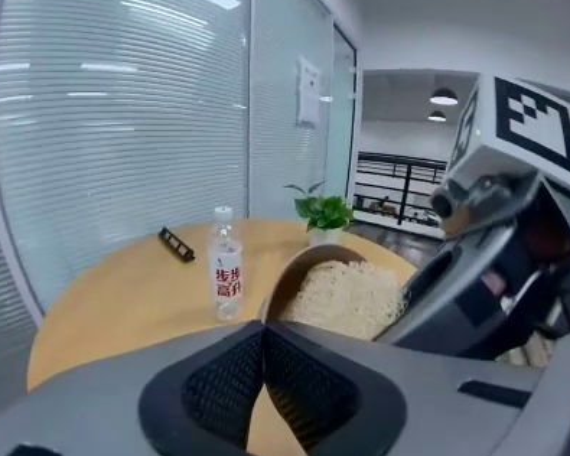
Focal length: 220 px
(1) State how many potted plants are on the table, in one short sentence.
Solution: There is one potted plant on the table.
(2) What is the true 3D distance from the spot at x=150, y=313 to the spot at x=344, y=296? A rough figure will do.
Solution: 17 inches.
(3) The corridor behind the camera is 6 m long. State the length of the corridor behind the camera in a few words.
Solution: 6 m long
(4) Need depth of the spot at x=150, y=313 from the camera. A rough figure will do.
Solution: 16 inches.
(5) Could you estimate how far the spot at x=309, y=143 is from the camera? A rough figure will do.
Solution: 68 inches.
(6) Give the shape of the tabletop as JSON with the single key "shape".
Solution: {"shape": "round"}
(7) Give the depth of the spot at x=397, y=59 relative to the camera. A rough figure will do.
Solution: 87 inches.
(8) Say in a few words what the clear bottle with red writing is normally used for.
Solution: Holding drinking water
